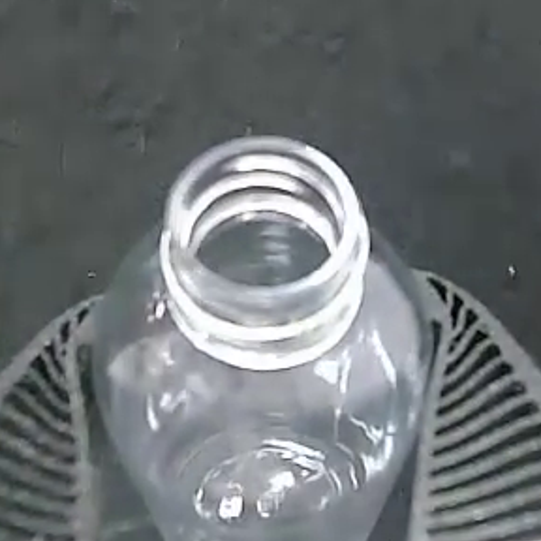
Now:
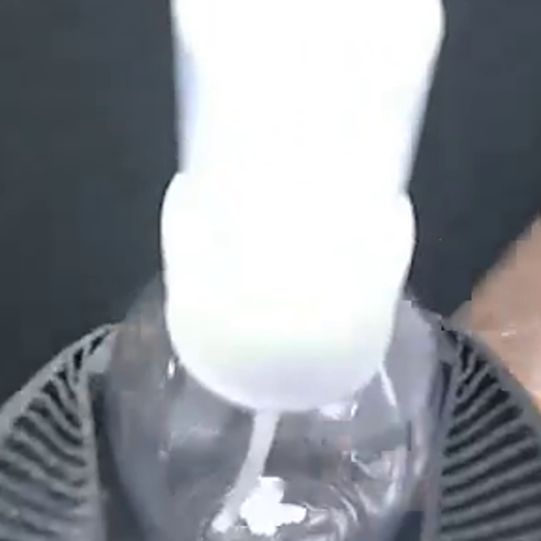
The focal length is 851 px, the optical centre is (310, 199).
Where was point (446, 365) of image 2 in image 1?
on the gripper
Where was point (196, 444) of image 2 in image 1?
moved
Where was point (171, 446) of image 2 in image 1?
moved
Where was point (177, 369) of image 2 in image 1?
moved
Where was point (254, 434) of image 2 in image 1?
moved
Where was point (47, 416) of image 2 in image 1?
on the gripper
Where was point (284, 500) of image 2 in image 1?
moved
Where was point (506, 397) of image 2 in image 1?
on the gripper
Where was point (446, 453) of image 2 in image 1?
on the gripper
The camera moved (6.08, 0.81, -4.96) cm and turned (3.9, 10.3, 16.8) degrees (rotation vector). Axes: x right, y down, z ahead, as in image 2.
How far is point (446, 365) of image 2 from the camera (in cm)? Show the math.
In image 1: it moves with the camera, so can't triangulate
Depth ~ 11.7 cm
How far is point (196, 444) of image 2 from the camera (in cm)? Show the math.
In image 1: it moved, so can't triangulate
Depth ~ 11.3 cm
